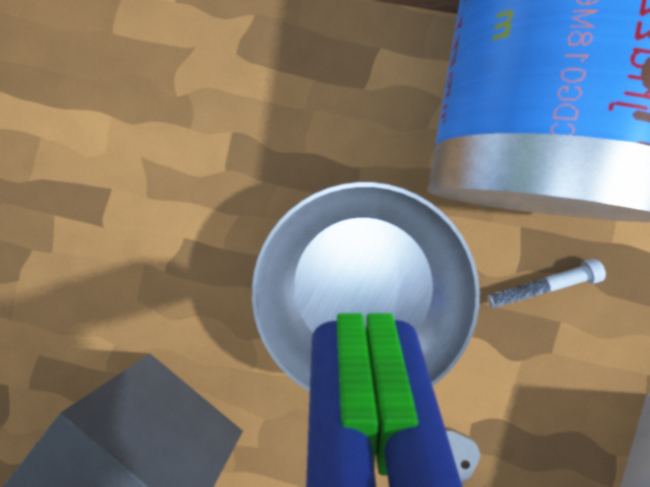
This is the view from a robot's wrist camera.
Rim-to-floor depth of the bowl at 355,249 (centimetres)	2.0
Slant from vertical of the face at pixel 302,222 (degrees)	33
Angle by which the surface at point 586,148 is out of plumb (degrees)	84
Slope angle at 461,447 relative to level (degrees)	0
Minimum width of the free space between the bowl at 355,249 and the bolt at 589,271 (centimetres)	1.6
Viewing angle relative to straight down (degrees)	5
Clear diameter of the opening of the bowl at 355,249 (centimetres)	7.9
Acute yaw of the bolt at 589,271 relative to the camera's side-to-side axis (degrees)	18
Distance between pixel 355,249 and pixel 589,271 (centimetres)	9.1
